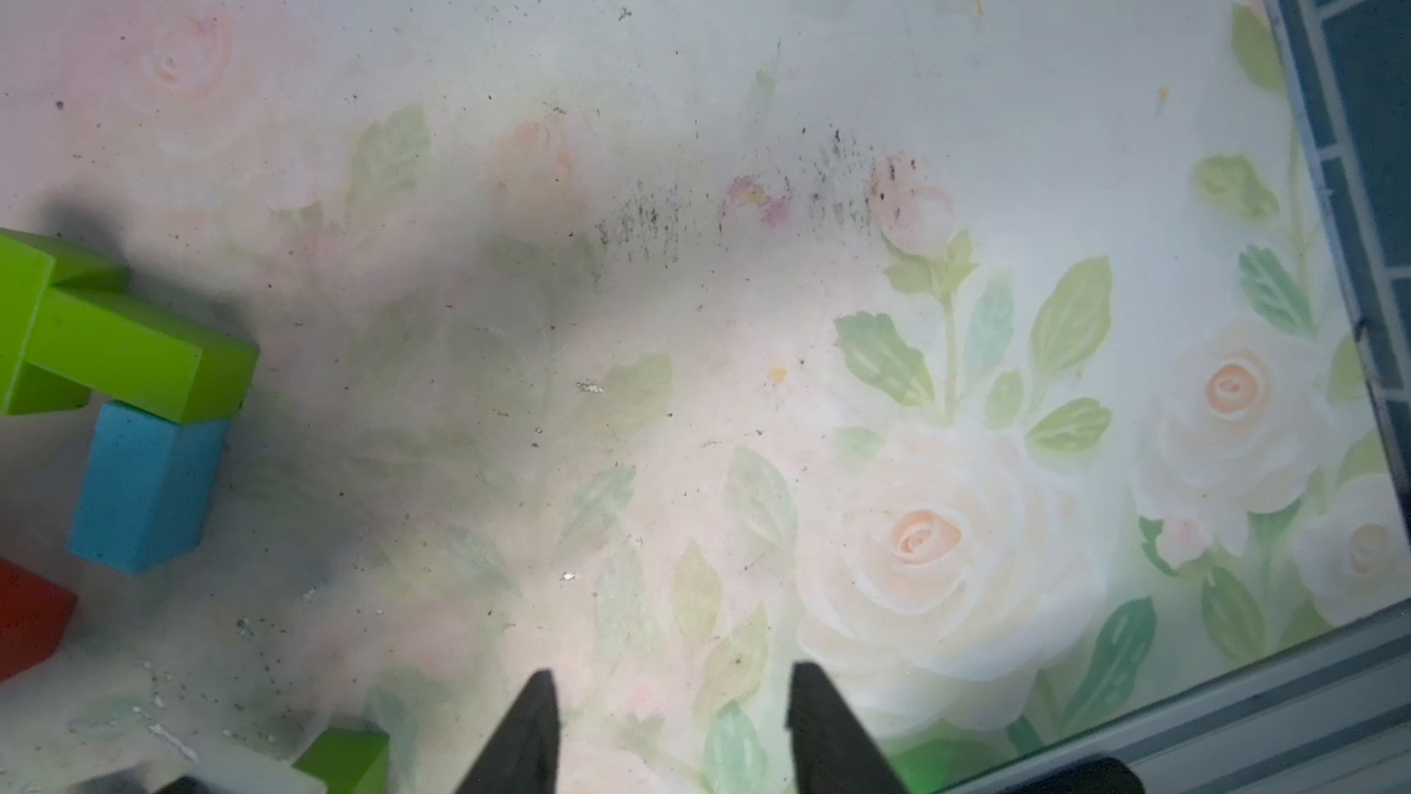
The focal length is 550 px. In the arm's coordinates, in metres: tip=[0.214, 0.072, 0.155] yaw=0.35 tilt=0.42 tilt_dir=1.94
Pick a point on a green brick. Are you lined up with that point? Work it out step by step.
Green brick: at (20, 265)
Going straight down, the gripper lands at: (665, 476)
Error right in the image ≈ -0.243 m
Error up in the image ≈ 0.080 m
Image right, in the arm's axes = (cos(yaw), sin(yaw)) = (cos(0.35), sin(0.35)) = (0.939, 0.343)
Image up, in the arm's axes = (-sin(yaw), cos(yaw)) = (-0.343, 0.939)
Move = error right · image right + error up · image up = -0.243 · (0.939, 0.343) + 0.080 · (-0.343, 0.939) = (-0.256, -0.008) m
Goal = tip + move = (0.214, 0.072) + (-0.256, -0.008) = (-0.042, 0.064) m
Distance to move = √((-0.256)² + (-0.008)²) = 0.256 m
Lined up (within 0.02 m)? 0.256 ≥ 0.02, so no
